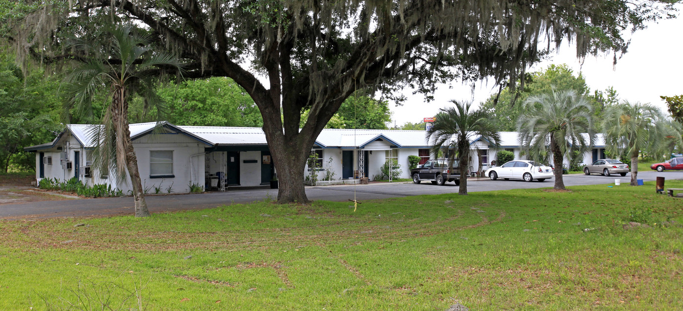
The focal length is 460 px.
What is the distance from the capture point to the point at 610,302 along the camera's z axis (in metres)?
4.77

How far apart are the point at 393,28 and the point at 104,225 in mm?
8226

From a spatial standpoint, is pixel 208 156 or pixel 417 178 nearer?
pixel 208 156

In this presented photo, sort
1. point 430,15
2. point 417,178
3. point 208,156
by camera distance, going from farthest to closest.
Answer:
point 417,178 → point 208,156 → point 430,15

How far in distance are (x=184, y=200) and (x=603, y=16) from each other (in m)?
14.3

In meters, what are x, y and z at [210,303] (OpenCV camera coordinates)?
(-1.37, 1.55, 4.82)

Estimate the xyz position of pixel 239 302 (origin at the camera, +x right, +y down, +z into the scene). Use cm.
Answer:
(-107, 155, 485)

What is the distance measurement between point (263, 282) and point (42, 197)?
1679 cm

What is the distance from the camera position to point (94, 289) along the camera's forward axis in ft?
15.8

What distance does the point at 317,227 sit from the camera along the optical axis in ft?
33.6

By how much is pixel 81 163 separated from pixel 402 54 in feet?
50.7

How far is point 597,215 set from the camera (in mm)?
11195

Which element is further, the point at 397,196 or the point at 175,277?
the point at 397,196

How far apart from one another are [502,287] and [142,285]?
4146 mm

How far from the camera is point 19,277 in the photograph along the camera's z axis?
18.3ft

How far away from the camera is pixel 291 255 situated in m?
7.29

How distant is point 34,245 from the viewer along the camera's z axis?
26.0ft

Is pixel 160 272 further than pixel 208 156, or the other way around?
pixel 208 156

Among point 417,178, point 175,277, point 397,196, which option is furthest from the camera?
point 417,178

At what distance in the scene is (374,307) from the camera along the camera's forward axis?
15.6 feet

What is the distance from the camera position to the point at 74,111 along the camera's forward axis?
1055 centimetres

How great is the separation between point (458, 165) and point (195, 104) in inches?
868

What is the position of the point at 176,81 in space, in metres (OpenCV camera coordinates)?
(-4.78, -2.14, 13.34)
